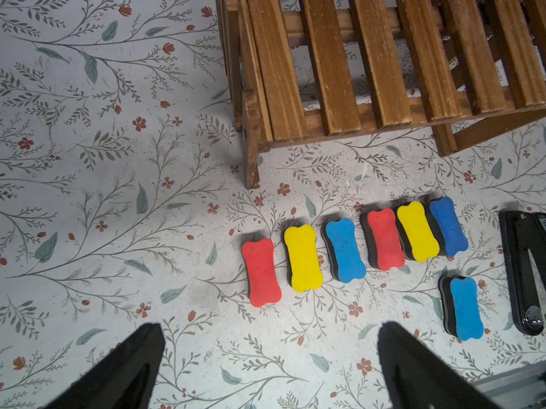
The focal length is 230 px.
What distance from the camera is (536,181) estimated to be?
356 mm

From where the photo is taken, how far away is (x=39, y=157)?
260mm

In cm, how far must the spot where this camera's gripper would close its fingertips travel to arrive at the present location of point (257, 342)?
20.2

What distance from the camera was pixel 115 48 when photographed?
0.953ft

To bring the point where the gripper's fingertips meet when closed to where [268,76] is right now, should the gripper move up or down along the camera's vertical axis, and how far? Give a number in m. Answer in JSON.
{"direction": "up", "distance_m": 0.128}

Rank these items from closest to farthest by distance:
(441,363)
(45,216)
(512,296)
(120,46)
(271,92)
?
(441,363) < (271,92) < (45,216) < (120,46) < (512,296)

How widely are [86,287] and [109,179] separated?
0.117 m

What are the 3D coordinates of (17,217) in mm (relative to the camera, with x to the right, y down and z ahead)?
(-287, 13, 249)

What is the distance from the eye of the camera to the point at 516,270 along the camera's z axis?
1.050ft

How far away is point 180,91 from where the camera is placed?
11.62 inches

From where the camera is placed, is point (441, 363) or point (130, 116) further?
point (130, 116)

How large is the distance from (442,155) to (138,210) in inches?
16.23

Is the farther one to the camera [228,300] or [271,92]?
[228,300]

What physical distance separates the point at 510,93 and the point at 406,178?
0.475 ft

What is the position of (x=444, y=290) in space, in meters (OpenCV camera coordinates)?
(0.220, 0.104, 0.300)

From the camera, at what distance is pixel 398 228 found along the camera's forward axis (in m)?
0.300

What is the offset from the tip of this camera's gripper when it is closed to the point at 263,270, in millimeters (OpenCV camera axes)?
(-8, 20, 166)

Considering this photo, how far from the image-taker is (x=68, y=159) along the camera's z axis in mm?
265

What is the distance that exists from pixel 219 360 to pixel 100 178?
0.799 feet

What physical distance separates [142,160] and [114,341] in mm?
195

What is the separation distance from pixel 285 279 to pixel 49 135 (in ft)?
1.070

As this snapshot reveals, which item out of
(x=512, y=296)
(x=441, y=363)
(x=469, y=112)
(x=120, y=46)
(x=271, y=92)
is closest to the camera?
(x=441, y=363)

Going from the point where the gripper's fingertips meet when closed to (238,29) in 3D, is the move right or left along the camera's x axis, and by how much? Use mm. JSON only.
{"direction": "left", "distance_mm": 21}

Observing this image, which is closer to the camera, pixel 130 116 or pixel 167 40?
pixel 130 116

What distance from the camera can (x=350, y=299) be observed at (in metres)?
0.292

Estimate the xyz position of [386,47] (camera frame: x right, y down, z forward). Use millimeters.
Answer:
(81, -105, 165)

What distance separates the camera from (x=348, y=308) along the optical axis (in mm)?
290
